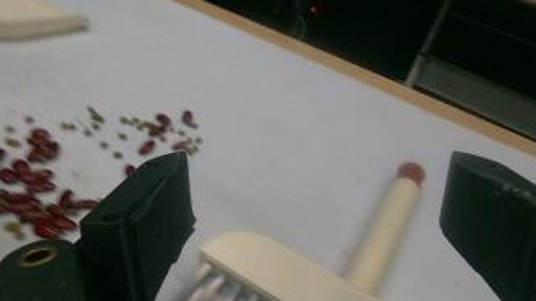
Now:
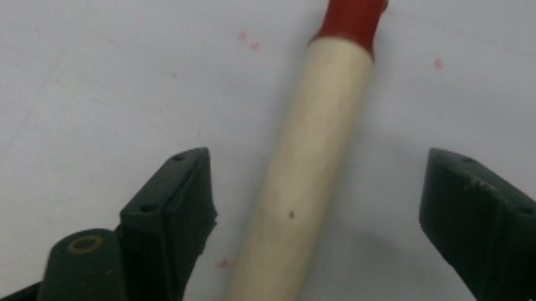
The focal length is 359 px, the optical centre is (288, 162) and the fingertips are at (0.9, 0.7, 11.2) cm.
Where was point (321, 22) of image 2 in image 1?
[396, 174]
